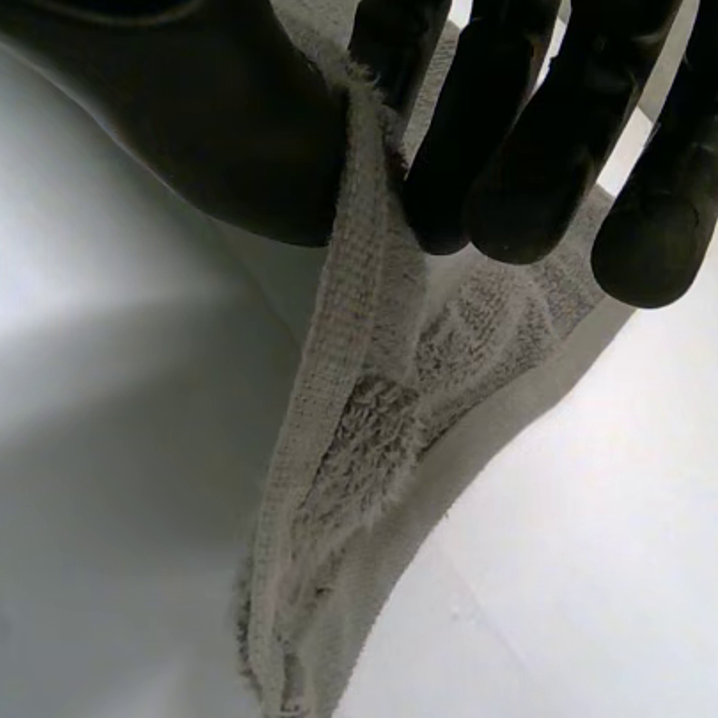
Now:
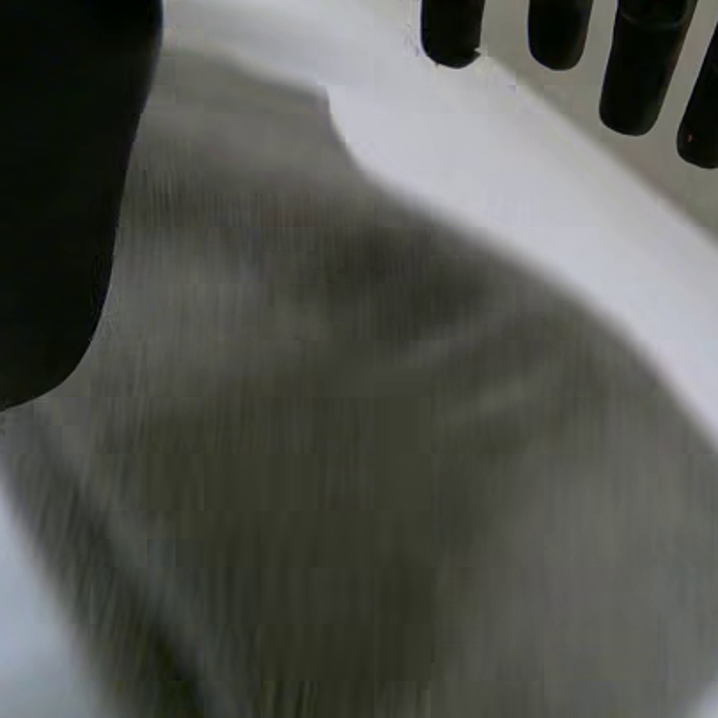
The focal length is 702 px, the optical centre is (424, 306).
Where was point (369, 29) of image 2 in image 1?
out of view
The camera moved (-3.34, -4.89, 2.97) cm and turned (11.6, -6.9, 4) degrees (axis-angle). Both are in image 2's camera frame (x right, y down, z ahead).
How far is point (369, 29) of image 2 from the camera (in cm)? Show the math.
Same point in image 1: out of view, so can't triangulate
Depth by eye ≈ 68.6 cm
